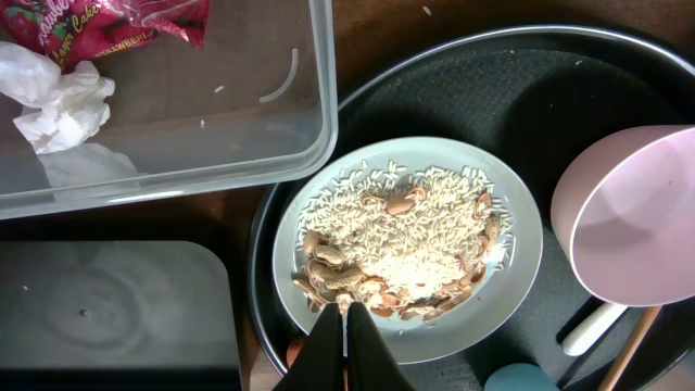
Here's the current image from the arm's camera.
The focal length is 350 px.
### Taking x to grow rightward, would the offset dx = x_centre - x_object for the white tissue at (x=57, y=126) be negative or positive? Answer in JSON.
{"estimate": "positive"}

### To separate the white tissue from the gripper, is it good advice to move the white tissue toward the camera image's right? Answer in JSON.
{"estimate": "no"}

